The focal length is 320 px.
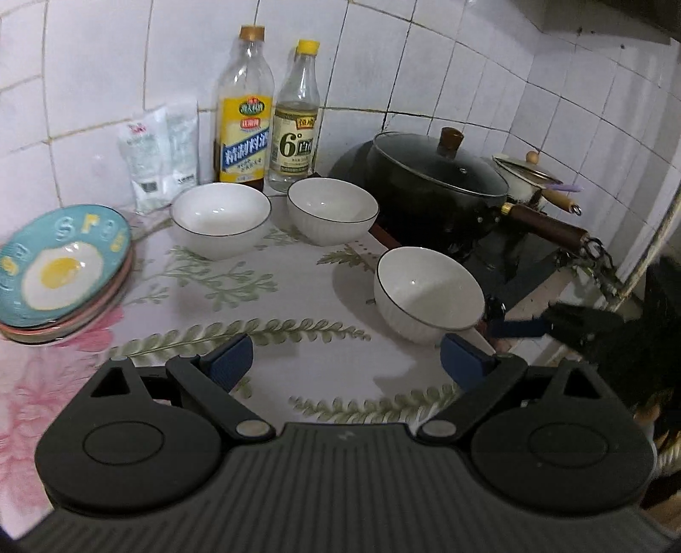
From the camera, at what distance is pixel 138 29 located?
10.13 inches

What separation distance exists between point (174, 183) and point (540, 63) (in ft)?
3.615

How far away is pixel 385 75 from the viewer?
1.757ft

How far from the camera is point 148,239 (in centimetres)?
35.4

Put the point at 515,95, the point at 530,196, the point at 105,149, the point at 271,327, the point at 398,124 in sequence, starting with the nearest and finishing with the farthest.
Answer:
the point at 271,327, the point at 105,149, the point at 398,124, the point at 530,196, the point at 515,95

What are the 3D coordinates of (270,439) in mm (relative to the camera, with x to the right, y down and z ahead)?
(-15, 37, 58)

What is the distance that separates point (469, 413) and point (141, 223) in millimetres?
445

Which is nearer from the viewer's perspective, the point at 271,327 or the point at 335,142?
the point at 271,327

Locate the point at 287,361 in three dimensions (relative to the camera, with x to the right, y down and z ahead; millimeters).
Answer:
(-51, 89, 276)

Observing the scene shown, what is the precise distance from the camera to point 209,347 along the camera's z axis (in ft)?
0.873

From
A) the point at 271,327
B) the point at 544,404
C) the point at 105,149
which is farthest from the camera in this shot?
the point at 105,149

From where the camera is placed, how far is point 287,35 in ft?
1.272

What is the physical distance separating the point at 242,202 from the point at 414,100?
18.13 inches

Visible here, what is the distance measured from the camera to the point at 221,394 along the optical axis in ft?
0.241

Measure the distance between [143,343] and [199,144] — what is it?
315 mm

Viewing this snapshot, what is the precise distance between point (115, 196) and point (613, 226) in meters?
1.242

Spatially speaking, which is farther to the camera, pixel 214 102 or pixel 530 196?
pixel 530 196

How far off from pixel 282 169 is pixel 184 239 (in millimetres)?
228

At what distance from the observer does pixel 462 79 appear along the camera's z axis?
2.138 ft

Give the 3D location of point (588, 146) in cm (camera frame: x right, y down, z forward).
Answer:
(76.2, -36.3, 72.1)

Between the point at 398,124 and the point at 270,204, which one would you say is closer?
the point at 270,204

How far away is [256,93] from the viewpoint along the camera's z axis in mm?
377

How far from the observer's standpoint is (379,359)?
29.9cm
